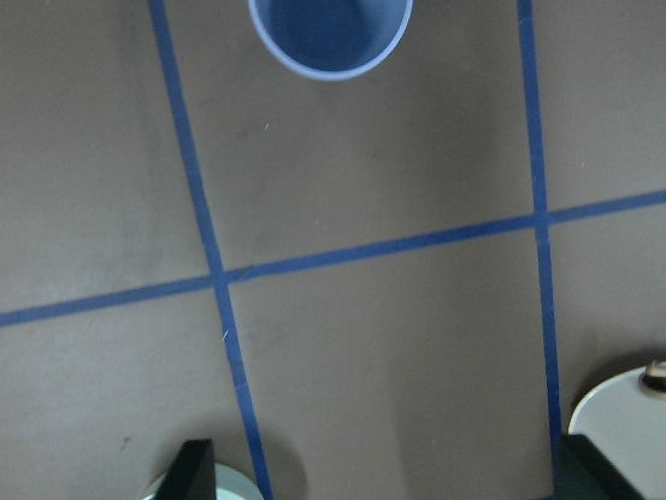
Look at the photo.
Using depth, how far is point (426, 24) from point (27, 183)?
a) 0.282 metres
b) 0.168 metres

a

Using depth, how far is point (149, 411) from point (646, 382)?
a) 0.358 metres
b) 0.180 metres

a

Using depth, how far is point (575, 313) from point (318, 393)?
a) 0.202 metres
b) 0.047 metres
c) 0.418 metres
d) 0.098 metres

a

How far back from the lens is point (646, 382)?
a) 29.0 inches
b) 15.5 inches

b

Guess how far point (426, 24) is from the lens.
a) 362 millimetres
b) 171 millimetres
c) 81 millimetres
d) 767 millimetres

a

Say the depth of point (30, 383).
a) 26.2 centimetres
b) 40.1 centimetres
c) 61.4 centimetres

b

